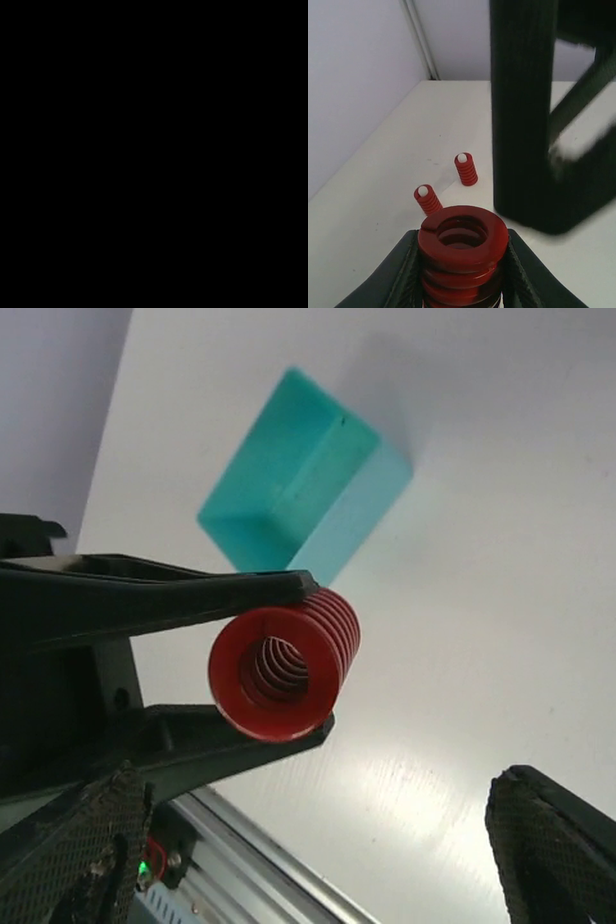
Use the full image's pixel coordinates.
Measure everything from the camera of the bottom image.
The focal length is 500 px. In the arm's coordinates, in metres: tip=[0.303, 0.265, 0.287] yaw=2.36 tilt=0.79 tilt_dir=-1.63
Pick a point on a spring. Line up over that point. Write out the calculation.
Spring: pixel (278, 668)
Going straight down, the gripper lands at: (549, 704)
Offset right in the image ≈ -0.017 m
Offset up in the image ≈ 0.024 m
Image right, in the arm's axes = (cos(yaw), sin(yaw)) = (cos(2.36), sin(2.36)) = (-0.710, 0.704)
Image up, in the arm's axes = (-sin(yaw), cos(yaw)) = (-0.704, -0.710)
Move = offset right × image right + offset up × image up = -0.017 × (-0.710, 0.704) + 0.024 × (-0.704, -0.710) = (-0.005, -0.029) m
Goal = tip + move = (0.303, 0.265) + (-0.005, -0.029) = (0.298, 0.236) m
Distance to move = √((-0.005)² + (-0.029)²) = 0.029 m
Lined up before the move (within 0.02 m)? 0.029 ≥ 0.02, so no
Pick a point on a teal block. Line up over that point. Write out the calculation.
Teal block: pixel (302, 488)
Going straight down, the gripper lands at: (549, 704)
Offset right in the image ≈ -0.186 m
Offset up in the image ≈ 0.179 m
Image right, in the arm's axes = (cos(yaw), sin(yaw)) = (cos(2.36), sin(2.36)) = (-0.710, 0.704)
Image up, in the arm's axes = (-sin(yaw), cos(yaw)) = (-0.704, -0.710)
Move = offset right × image right + offset up × image up = -0.186 × (-0.710, 0.704) + 0.179 × (-0.704, -0.710) = (0.006, -0.258) m
Goal = tip + move = (0.303, 0.265) + (0.006, -0.258) = (0.309, 0.007) m
Distance to move = √(0.006² + (-0.258)²) = 0.258 m
Lined up before the move (within 0.02 m)? 0.258 ≥ 0.02, so no
